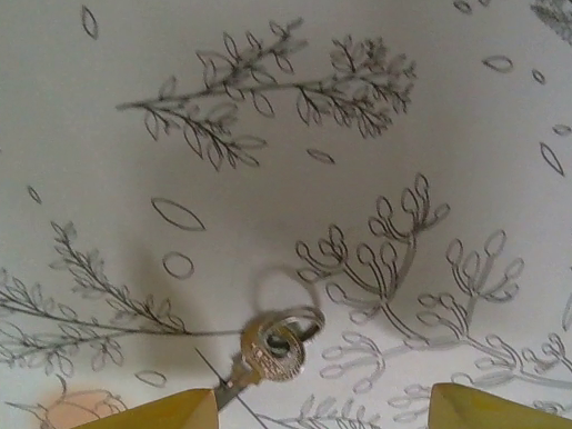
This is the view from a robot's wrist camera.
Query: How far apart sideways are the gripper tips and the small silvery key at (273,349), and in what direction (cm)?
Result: 1.2 cm left
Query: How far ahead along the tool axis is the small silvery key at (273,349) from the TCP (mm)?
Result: 12 mm
